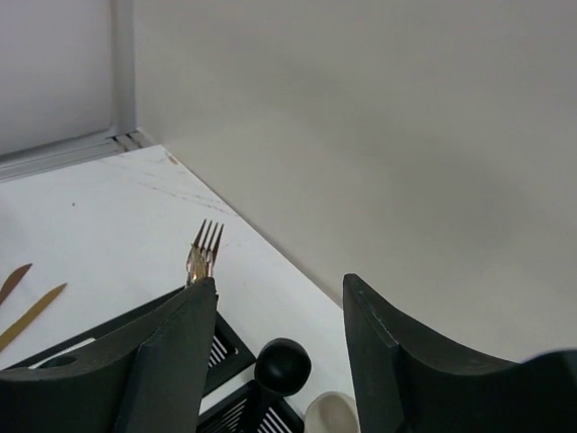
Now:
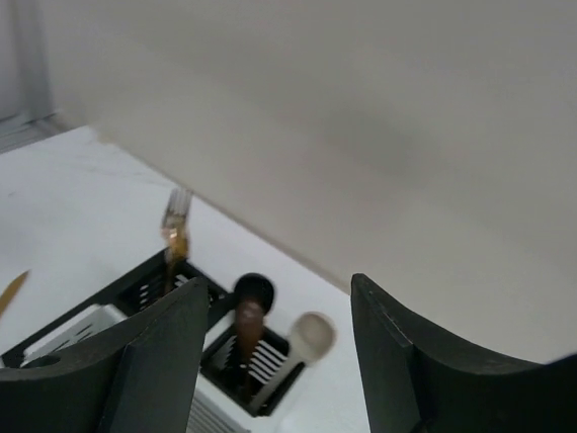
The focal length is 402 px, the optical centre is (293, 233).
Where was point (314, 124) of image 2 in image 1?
[381, 163]
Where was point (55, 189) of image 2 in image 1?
[114, 204]
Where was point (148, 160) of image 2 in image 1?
[211, 184]
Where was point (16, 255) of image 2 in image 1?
[60, 266]
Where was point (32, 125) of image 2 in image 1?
[113, 140]
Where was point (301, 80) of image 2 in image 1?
[370, 111]
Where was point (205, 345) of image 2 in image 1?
[203, 409]
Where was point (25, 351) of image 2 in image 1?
hidden
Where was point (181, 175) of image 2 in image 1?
[240, 203]
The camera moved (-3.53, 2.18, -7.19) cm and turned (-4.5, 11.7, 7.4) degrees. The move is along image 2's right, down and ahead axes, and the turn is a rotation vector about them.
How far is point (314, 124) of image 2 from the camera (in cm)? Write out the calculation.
In image 1: (381, 163)
Lens distortion: small
Without the rotation = (381, 163) rotated by (4.5, -11.7, -7.4) degrees = (287, 126)
Shift in x = 287 − 314 = -27 px
Pixels from centre = 287 − 293 = -6 px
Depth = (focal length × move right − pixels from centre × move ahead) ÷ shift = (402 × (-3.53) − (-6) × (-7.19)) ÷ (-27) = (-1419.06 − 43.14) ÷ (-27) = -1462.2 ÷ (-27) = 54.2 cm
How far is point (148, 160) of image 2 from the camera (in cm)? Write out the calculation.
In image 1: (211, 184)
Lens distortion: small
Without the rotation = (211, 184) rotated by (4.5, -11.7, -7.4) degrees = (111, 165)
Shift in x = 111 − 148 = -37 px
Pixels from centre = 111 − 293 = -182 px
Depth = (focal length × move right − pixels from centre × move ahead) ÷ shift = (402 × (-3.53) − (-182) × (-7.19)) ÷ (-37) = (-1419.06 − 1308.58) ÷ (-37) = -2727.64 ÷ (-37) = 73.7 cm
